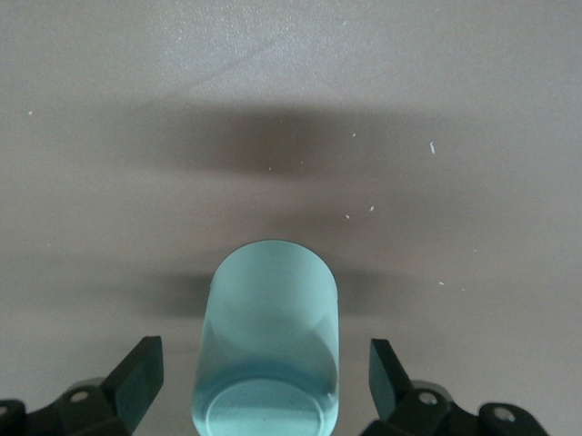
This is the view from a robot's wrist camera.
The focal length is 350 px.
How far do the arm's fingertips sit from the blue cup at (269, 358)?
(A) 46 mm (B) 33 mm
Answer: (A)
